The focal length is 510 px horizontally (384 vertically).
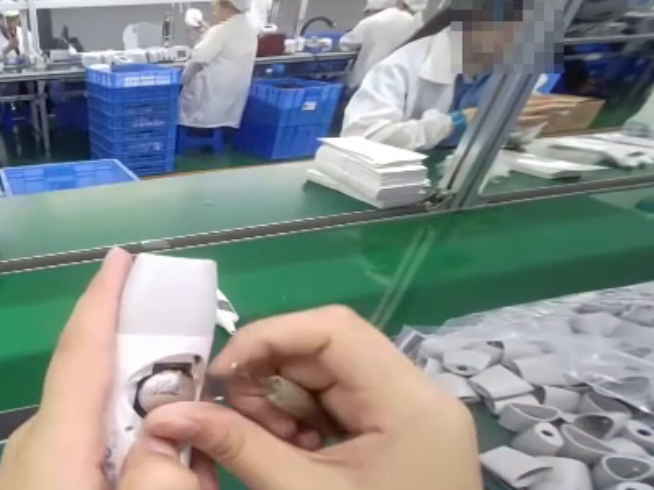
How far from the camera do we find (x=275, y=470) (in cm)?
14.5

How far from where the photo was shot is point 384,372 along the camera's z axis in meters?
0.15

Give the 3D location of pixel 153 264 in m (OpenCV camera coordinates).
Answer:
(-0.047, 0.006, 0.148)

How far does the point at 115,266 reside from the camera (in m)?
0.14

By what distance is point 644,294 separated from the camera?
2.368 feet

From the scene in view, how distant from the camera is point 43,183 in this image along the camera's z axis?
1.62 m

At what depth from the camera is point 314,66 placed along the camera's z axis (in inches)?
241.53

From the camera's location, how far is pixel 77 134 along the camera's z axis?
3699mm

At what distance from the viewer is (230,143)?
4.08 metres

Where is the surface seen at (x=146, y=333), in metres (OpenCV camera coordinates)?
(-0.047, 0.033, 0.142)

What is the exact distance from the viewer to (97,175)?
5.685 ft

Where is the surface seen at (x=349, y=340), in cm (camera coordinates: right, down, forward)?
(0.6, 3.3, 15.1)
